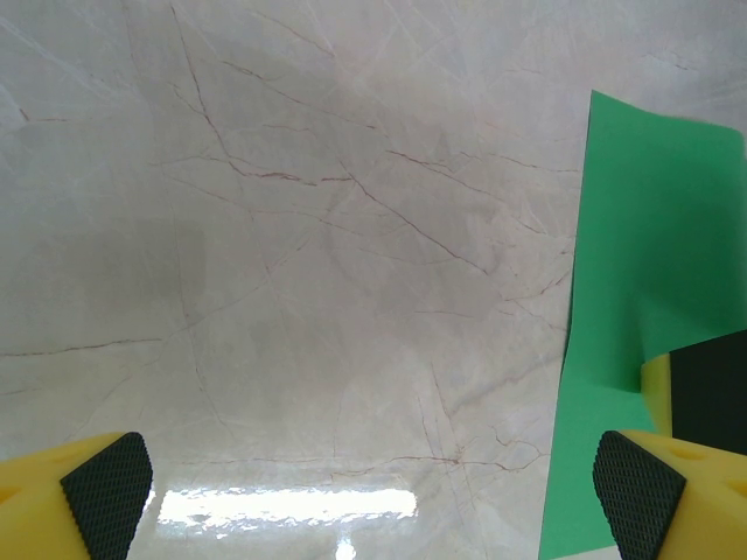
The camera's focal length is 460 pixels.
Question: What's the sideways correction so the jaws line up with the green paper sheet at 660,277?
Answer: Right by 0.130 meters

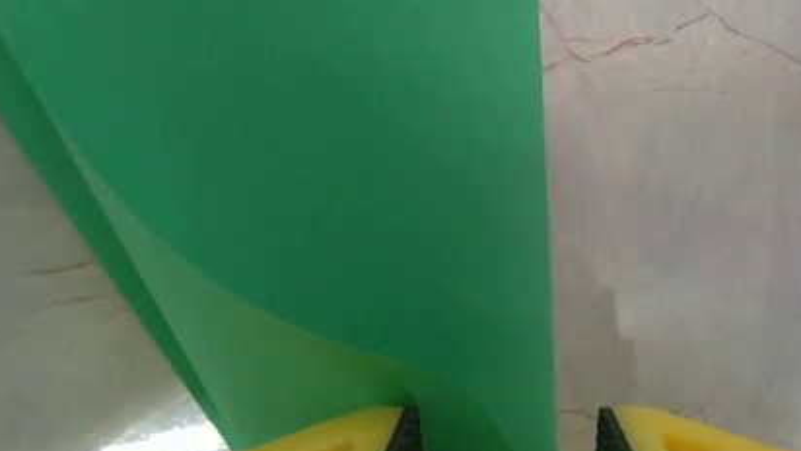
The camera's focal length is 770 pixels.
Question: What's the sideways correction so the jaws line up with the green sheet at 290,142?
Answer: Left by 0.030 meters

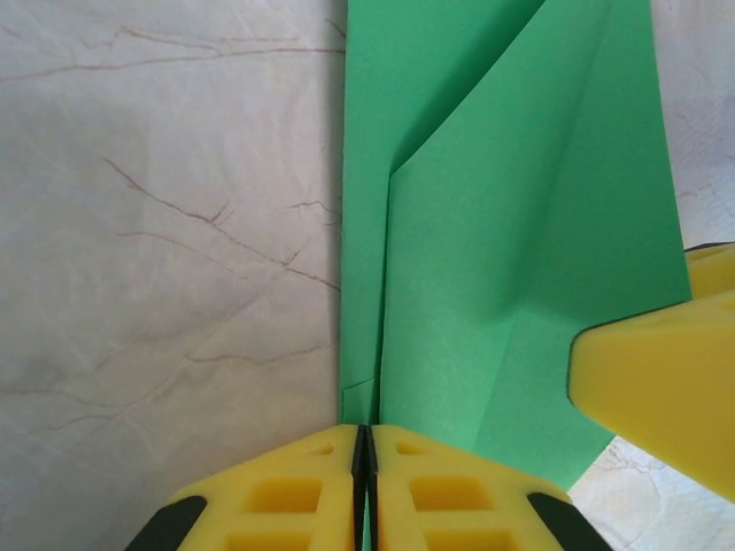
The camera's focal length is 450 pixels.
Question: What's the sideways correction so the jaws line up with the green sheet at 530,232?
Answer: Right by 0.041 meters

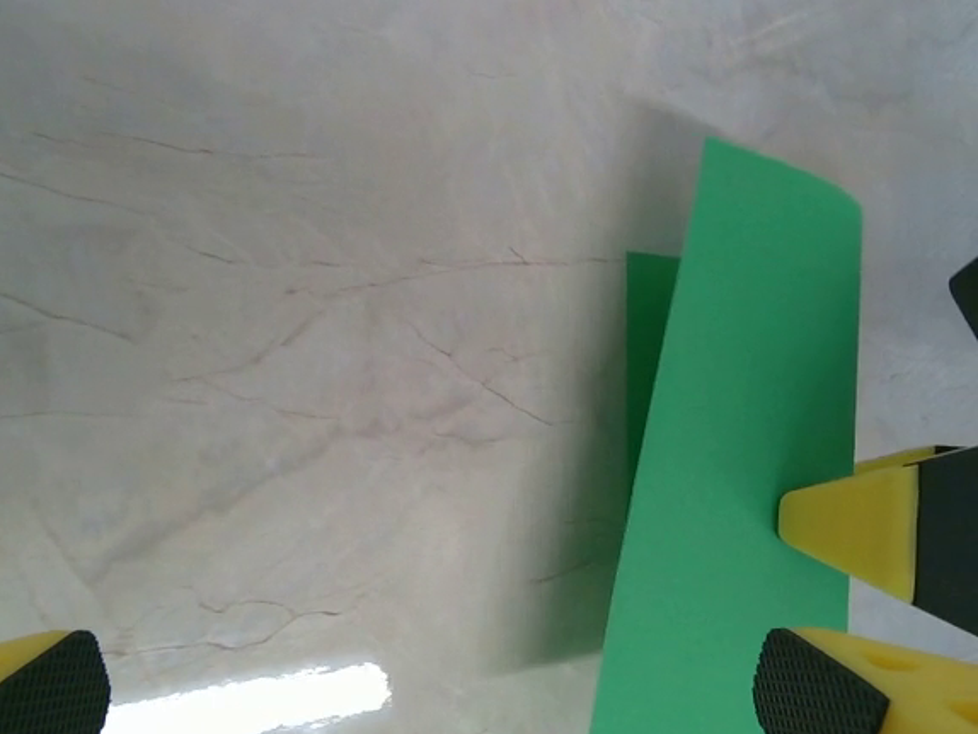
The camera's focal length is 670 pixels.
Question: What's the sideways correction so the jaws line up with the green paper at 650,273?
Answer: Right by 0.079 meters

